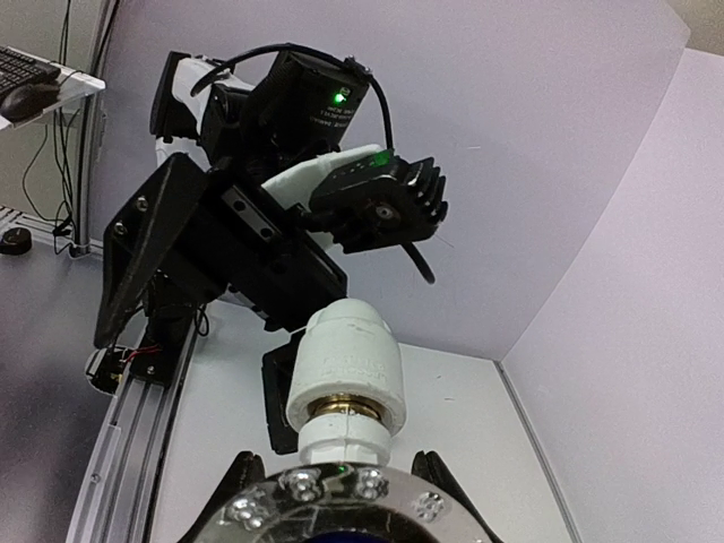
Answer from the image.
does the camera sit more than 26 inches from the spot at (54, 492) No
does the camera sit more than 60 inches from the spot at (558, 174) No
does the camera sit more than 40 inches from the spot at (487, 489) No
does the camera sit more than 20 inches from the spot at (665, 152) Yes
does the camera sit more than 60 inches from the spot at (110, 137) No
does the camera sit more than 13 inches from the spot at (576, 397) Yes
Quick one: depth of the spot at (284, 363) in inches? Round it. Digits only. 9
